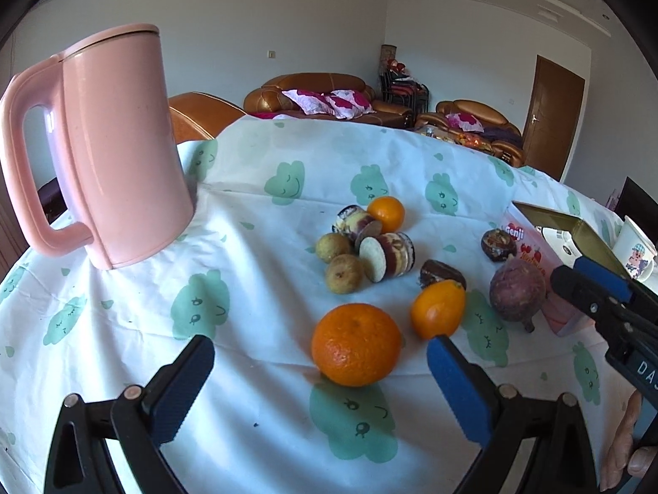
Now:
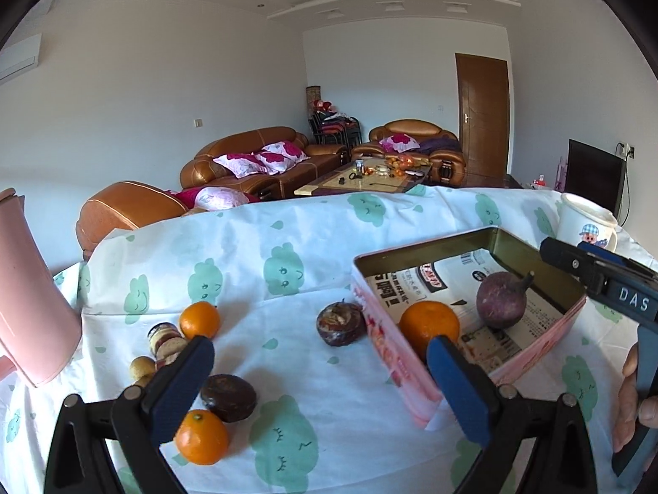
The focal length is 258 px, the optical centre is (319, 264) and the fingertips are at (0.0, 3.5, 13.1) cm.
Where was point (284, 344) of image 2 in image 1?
[460, 250]
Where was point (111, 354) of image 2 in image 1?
[263, 231]
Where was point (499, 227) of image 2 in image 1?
[584, 220]
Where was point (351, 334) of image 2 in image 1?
[509, 254]
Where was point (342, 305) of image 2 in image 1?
[502, 231]
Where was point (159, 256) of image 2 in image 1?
[318, 149]
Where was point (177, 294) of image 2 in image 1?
[339, 188]
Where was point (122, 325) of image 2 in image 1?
[270, 204]
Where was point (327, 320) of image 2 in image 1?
[494, 239]
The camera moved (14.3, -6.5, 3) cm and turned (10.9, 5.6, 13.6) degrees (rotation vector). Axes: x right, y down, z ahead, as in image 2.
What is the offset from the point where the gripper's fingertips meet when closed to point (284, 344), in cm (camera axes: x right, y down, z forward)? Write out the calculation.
Match in image 1: (460, 250)
Lens distortion: too large to triangulate
Estimated depth ≈ 20.7 cm
Right of the camera ≈ -3.0 cm
Down from the camera ≈ 6.7 cm
From the fingertips = (right, down, depth) - fingertips = (-3.0, 6.7, 20.7) - (0.0, 3.5, 13.1) = (-3.0, 3.2, 7.6) cm
Would the fingertips close on that exact spot? no
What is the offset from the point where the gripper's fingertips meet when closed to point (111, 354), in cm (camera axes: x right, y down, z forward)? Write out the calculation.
Match in image 1: (263, 231)
Lens distortion: too large to triangulate
Estimated depth ≈ 18.8 cm
Right of the camera ≈ -21.4 cm
Down from the camera ≈ 9.3 cm
From the fingertips = (right, down, depth) - fingertips = (-21.4, 9.3, 18.8) - (0.0, 3.5, 13.1) = (-21.4, 5.8, 5.7) cm
Would the fingertips close on that exact spot? no
